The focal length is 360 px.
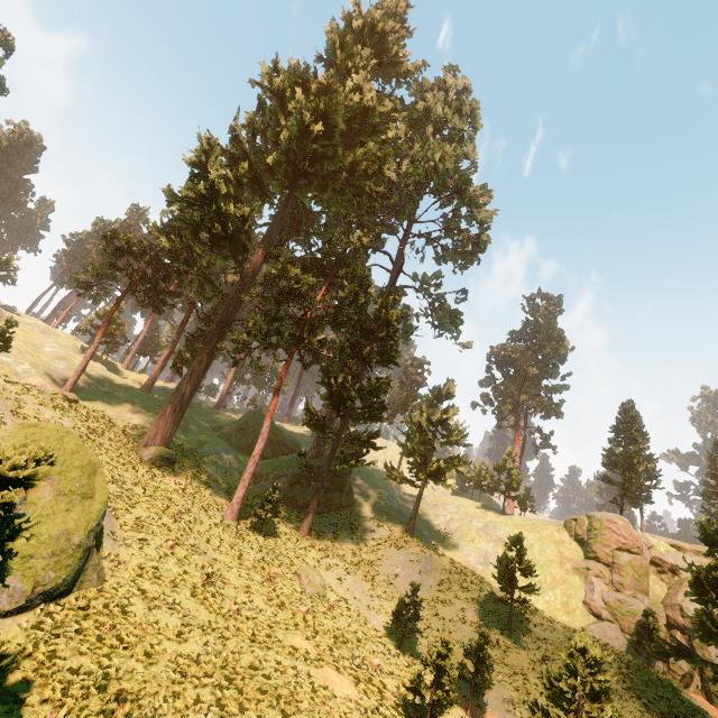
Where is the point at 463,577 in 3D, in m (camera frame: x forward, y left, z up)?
(30.38, -8.88, -18.46)

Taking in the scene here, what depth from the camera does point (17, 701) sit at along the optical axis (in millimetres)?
8594

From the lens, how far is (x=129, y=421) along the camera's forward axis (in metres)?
34.1

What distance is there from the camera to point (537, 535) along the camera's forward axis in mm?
39281

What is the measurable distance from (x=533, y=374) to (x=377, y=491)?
121 feet

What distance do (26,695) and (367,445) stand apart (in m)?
22.8

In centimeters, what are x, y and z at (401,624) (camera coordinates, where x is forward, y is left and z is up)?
(2108, -247, -1558)

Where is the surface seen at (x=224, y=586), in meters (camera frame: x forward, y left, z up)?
(17.23, 6.44, -10.91)

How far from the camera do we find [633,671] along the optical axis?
23.2 m

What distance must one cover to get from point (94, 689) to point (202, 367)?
79.8 ft

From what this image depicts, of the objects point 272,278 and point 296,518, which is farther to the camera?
point 296,518

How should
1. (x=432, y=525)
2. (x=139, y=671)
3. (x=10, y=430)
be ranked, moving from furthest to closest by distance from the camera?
1. (x=432, y=525)
2. (x=10, y=430)
3. (x=139, y=671)

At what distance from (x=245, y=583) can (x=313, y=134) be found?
33711mm

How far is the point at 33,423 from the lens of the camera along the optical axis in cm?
1296

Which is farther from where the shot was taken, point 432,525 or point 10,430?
point 432,525

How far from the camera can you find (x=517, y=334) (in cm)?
7181

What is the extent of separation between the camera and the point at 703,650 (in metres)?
27.0

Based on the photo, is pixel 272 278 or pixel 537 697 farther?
pixel 272 278

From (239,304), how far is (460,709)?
32179 millimetres

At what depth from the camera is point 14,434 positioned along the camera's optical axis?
40.1 feet

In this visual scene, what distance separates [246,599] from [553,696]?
13.0 meters

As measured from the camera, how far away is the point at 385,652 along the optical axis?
1864 centimetres

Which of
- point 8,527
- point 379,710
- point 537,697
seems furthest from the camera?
point 537,697
